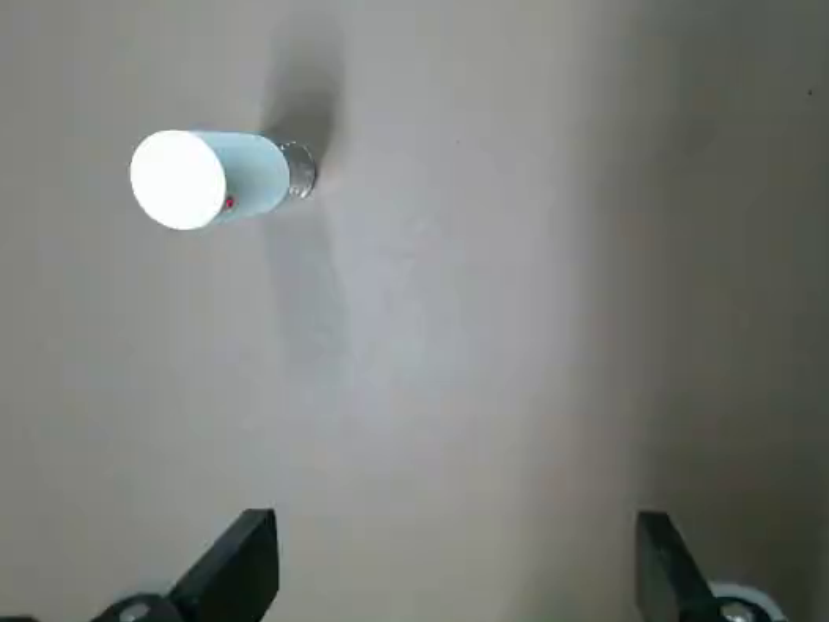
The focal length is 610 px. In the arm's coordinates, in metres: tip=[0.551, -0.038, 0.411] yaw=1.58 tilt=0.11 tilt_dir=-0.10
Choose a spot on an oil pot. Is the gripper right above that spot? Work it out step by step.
Oil pot: at (208, 178)
Where the gripper would land: (497, 269)
Offset right in the image ≈ -0.172 m
Offset up in the image ≈ 0.084 m
Image right, in the arm's axes = (cos(yaw), sin(yaw)) = (cos(1.58), sin(1.58)) = (-0.009, 1.000)
Image up, in the arm's axes = (-sin(yaw), cos(yaw)) = (-1.000, -0.009)
Move = offset right * image right + offset up * image up = -0.172 * (-0.009, 1.000) + 0.084 * (-1.000, -0.009) = (-0.082, -0.173) m
New position = tip + move = (0.551, -0.038) + (-0.082, -0.173) = (0.469, -0.211) m
Distance to move = sqrt((-0.082)^2 + (-0.173)^2) = 0.191 m
Lined up (within 0.02 m)? 0.191 >= 0.02, so no
